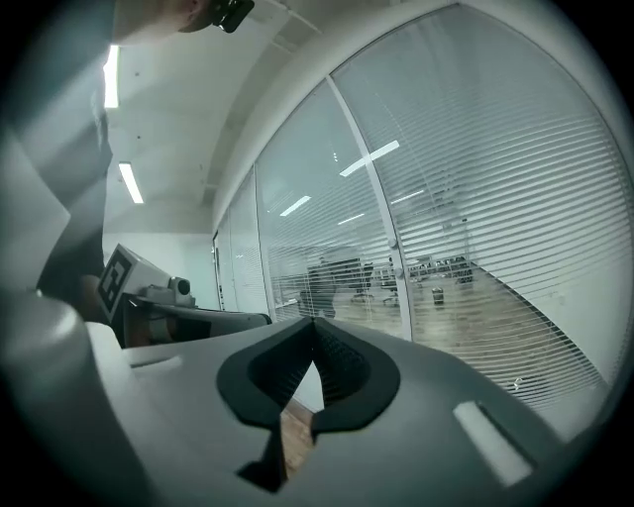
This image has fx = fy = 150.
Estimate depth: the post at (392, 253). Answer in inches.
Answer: 17 inches
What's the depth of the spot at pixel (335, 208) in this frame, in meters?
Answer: 0.60 meters
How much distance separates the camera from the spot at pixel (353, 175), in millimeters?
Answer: 528 millimeters
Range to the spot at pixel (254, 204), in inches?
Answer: 45 inches
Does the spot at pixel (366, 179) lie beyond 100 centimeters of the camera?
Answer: no
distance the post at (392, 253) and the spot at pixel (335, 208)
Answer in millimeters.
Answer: 292 millimeters
